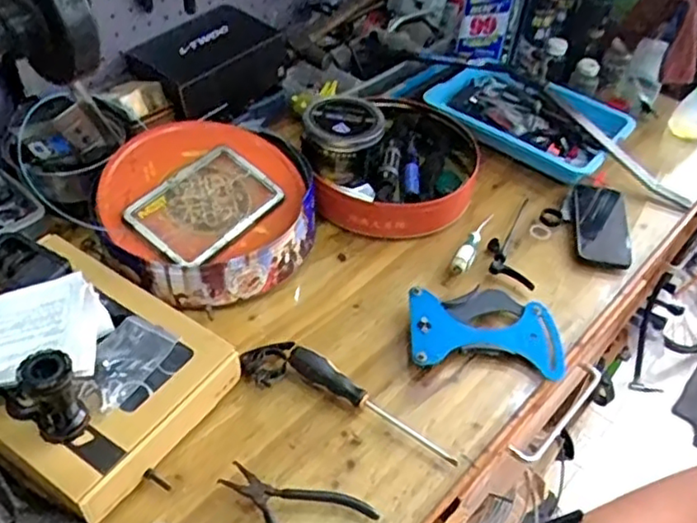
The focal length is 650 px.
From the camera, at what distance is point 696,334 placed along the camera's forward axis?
215.2cm

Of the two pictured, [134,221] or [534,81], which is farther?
[534,81]

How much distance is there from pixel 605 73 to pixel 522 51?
180mm

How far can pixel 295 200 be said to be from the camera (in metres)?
0.900

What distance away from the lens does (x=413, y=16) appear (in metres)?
1.250

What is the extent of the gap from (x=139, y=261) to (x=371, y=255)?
32.5 cm

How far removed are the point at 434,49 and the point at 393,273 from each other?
49.3 centimetres

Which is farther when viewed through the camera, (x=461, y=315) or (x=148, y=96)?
(x=148, y=96)

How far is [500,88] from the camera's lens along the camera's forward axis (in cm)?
118.8

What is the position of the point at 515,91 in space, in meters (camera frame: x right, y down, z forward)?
(0.302, -0.307, 1.168)

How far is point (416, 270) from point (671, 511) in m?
0.623

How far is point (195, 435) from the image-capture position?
2.321 feet

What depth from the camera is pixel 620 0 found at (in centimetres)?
109.2

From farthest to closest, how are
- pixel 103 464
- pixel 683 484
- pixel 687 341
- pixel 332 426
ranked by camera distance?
pixel 687 341 → pixel 332 426 → pixel 103 464 → pixel 683 484

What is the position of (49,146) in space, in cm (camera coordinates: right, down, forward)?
(-41.3, -15.9, 89.6)

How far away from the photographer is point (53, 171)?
0.919 metres

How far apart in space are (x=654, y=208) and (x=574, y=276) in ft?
0.861

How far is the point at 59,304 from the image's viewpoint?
669mm

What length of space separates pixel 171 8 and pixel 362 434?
703 millimetres

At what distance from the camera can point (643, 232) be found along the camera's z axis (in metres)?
1.067

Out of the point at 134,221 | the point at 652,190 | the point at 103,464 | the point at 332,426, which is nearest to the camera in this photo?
the point at 103,464

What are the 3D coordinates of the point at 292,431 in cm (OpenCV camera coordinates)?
(-6.3, 19.2, 73.3)

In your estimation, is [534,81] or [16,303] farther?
[534,81]
